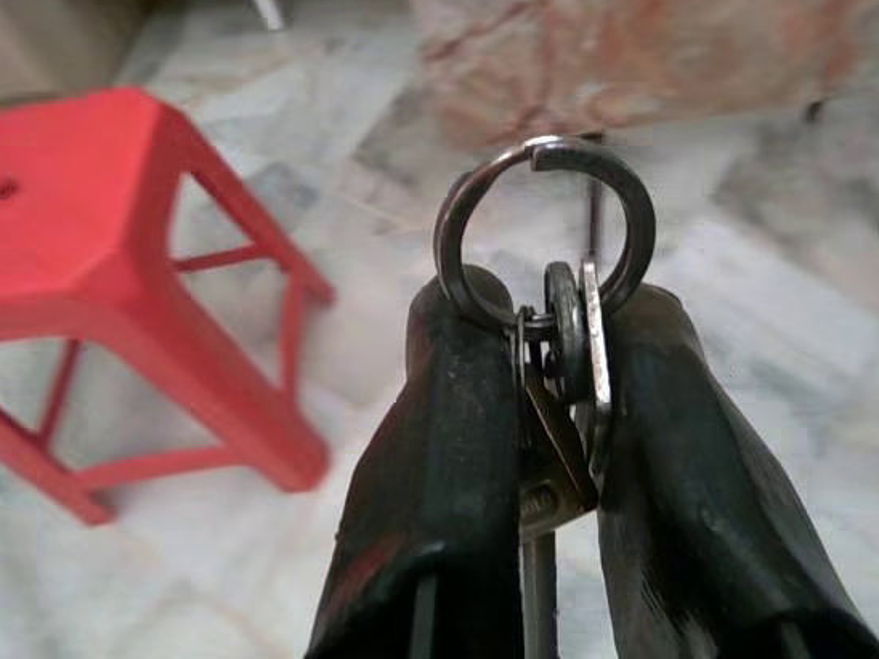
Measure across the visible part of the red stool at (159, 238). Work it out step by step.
Actual size: about 41.5 cm
Endpoints: (159, 103), (159, 475)
Size in the image = 475 - 103 = 372 px
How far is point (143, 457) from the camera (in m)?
0.733
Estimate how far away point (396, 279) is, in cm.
98.4
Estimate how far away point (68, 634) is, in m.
0.760
